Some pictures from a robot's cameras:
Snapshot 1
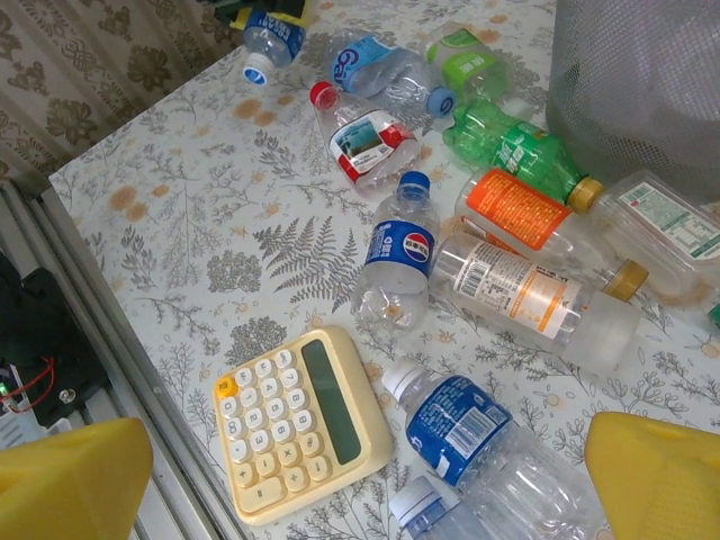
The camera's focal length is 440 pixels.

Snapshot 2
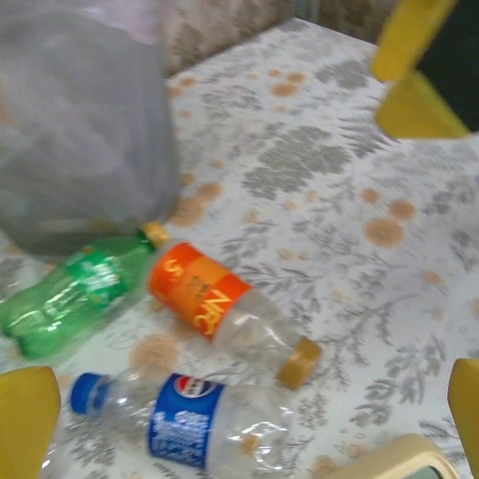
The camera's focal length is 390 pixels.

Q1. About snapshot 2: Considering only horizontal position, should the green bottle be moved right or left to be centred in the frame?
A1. right

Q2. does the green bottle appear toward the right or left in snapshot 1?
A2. right

